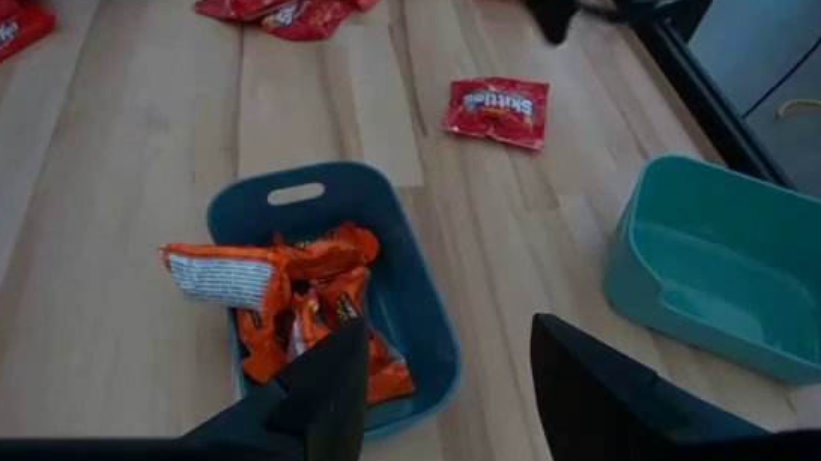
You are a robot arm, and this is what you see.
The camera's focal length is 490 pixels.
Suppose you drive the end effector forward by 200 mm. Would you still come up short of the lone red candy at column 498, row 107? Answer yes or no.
yes

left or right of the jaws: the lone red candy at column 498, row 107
right

